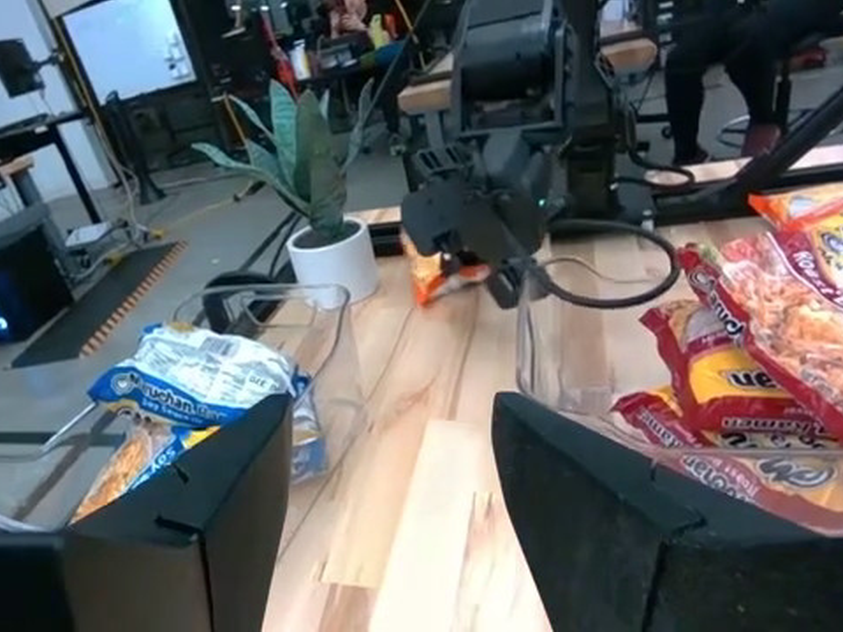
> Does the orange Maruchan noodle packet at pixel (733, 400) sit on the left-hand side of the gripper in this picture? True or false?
False.
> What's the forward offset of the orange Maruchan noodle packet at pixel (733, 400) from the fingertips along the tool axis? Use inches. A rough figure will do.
7 in.
